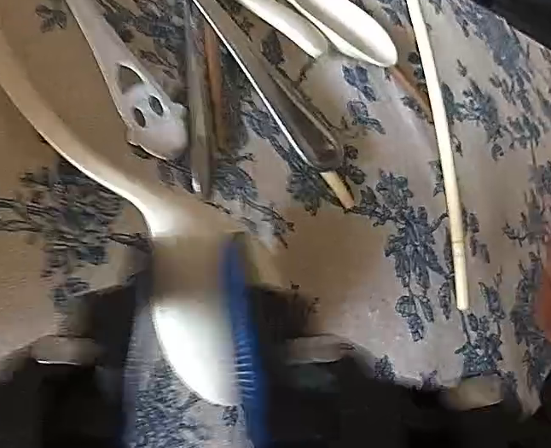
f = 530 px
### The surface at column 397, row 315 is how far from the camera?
About 204 mm from the camera.

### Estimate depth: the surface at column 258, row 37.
Around 212 mm.

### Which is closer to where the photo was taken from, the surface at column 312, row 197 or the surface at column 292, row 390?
It's the surface at column 292, row 390.

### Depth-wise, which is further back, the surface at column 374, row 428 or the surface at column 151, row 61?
The farther one is the surface at column 151, row 61.

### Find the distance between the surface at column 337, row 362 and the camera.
Somewhere near 90 mm.

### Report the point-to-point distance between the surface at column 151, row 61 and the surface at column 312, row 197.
About 79 mm apart.

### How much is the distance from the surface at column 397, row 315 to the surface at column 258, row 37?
About 128 mm, straight-line.

